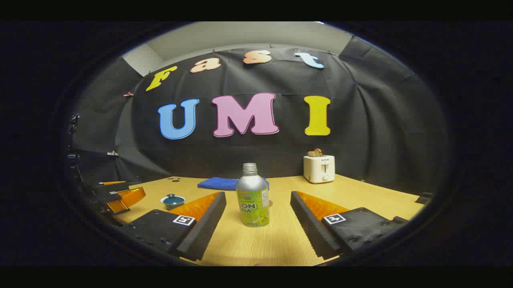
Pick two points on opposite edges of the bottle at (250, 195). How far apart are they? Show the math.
Real size ≈ 6.4 cm
Opposite edges: (237, 196), (269, 194)
Size in the image = √((269 - 237)² + (196 - 194)²) = 32 px
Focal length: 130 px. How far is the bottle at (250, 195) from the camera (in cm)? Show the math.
Depth = focal length · real size / size in the image = 130 · 6.4 / 32 = 26.0 cm
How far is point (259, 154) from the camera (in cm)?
74.0
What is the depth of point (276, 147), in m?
0.729
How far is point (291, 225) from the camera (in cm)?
26.3
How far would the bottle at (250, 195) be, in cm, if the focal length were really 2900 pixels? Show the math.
Depth = focal length · real size / size in the image = 2900 · 6.4 / 32 = 580.0 cm
